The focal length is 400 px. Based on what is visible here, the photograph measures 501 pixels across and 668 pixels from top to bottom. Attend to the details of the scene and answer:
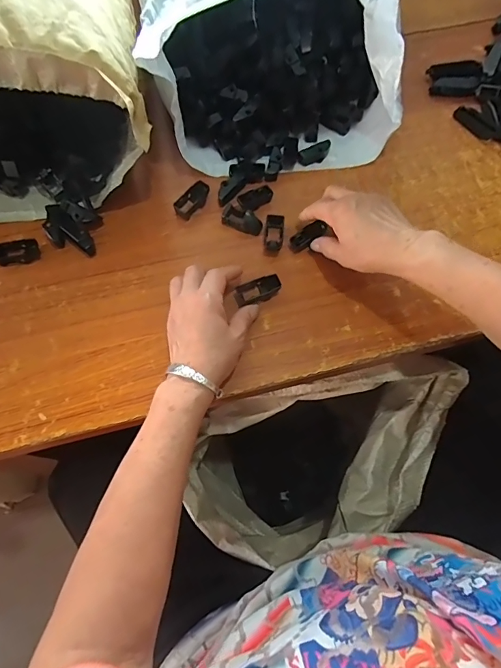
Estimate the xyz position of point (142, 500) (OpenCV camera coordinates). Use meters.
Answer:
(-0.086, 0.134, 0.324)

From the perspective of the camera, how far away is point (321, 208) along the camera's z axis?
1.448 ft

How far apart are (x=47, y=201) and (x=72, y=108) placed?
0.13 m

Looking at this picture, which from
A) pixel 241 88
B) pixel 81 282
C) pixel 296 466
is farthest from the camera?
pixel 296 466

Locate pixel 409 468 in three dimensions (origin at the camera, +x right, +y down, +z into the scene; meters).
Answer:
(0.210, 0.178, 0.532)

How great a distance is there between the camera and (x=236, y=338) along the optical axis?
405 mm

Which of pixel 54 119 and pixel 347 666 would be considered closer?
pixel 347 666

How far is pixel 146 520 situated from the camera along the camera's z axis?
320mm

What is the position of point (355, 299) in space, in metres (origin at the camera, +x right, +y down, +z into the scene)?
(0.123, -0.040, 0.473)

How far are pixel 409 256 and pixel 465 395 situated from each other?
0.27 metres

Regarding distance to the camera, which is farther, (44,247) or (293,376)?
(44,247)

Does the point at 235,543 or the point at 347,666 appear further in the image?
the point at 235,543

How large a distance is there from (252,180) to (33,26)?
272 mm

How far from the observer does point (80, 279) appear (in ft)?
1.58

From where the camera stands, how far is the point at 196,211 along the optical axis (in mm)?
520

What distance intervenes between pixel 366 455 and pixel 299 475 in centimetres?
35.4

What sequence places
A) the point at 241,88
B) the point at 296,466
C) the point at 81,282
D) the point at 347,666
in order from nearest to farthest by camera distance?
the point at 347,666
the point at 81,282
the point at 241,88
the point at 296,466

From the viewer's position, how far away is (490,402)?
548 mm

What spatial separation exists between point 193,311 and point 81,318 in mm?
151

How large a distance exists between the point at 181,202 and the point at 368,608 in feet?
1.51

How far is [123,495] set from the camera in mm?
324

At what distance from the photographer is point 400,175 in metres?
0.54

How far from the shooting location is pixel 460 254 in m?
0.37
